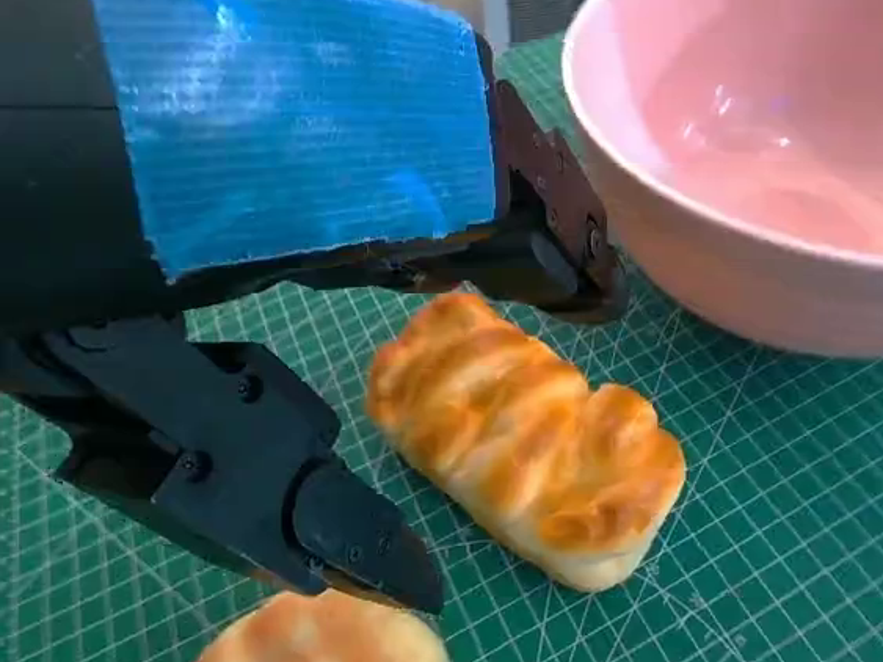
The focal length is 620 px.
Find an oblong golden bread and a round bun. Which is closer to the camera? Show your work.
Oblong golden bread: pixel (526, 433), depth ≈ 18.5 cm
Round bun: pixel (322, 653), depth ≈ 15.1 cm
Compare the depths: 15.1 < 18.5
Closer: round bun
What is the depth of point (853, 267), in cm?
14.1
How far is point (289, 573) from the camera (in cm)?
8.4
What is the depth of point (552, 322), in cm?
26.2
